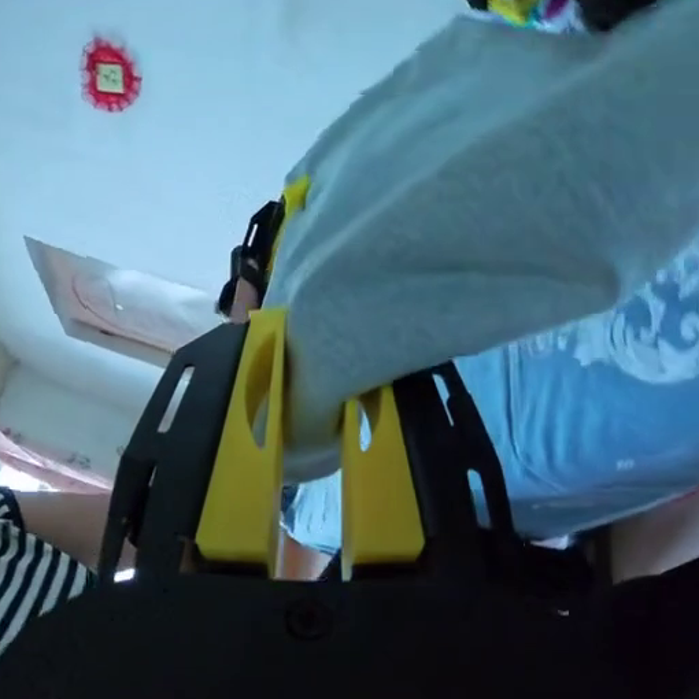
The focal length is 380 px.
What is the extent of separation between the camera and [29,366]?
2.802 m

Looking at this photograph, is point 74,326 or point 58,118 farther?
point 74,326

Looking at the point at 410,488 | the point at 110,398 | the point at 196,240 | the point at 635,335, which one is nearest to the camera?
the point at 410,488

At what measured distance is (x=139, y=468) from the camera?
0.226 feet

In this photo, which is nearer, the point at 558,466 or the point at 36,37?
the point at 558,466

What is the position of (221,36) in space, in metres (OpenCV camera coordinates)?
(-0.324, -0.834, 0.782)

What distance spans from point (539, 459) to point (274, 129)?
43.12 inches

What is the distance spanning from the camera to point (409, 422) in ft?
0.277

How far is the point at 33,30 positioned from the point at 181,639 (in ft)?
5.086

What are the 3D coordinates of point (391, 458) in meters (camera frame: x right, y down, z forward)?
(0.009, 0.022, 0.078)

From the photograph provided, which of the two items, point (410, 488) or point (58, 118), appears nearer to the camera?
point (410, 488)

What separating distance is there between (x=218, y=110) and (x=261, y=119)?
13.6 centimetres

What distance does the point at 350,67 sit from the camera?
0.850 metres

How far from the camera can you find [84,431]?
9.423 feet

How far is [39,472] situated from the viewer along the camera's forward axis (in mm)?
2549

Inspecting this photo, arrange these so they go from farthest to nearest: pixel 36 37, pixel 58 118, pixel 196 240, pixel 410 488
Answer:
pixel 196 240, pixel 58 118, pixel 36 37, pixel 410 488

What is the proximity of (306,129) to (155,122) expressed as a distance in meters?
0.502

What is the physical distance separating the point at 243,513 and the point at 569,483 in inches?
15.15

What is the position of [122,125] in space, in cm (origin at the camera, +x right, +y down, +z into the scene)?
(-74.7, -74.8, 101.0)

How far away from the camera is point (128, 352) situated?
7.795 ft

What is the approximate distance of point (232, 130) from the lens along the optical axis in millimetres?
1033

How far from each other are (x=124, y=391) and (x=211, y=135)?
2616mm

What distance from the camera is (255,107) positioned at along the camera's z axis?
96.7 centimetres
